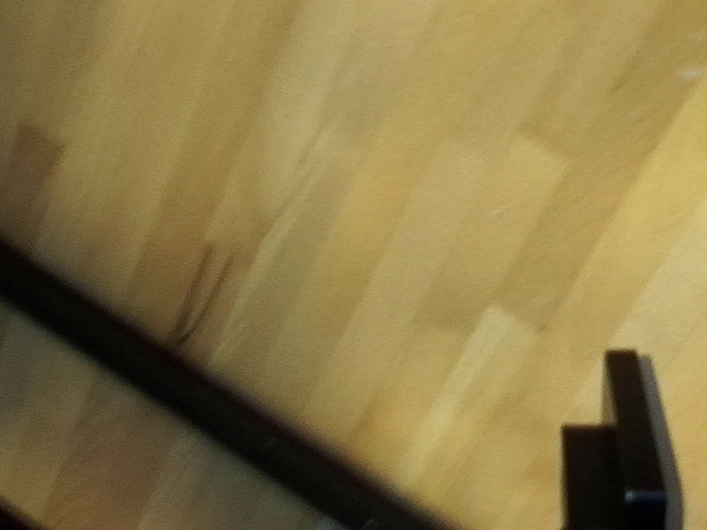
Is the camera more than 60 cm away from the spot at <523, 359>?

Nope.

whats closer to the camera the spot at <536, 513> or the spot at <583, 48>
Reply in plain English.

The spot at <583, 48>.

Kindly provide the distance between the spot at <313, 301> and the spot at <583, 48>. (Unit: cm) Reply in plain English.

My estimate is 17.8 cm.

